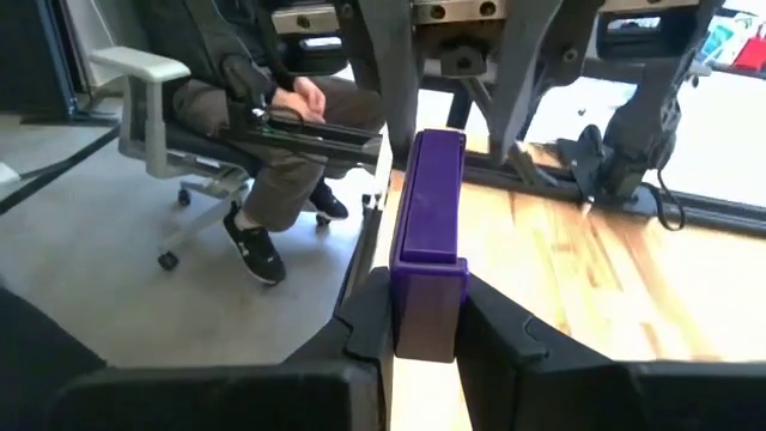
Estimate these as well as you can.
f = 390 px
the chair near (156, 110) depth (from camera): 1.02 m
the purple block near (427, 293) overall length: 0.07 m
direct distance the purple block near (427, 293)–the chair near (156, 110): 1.17 m
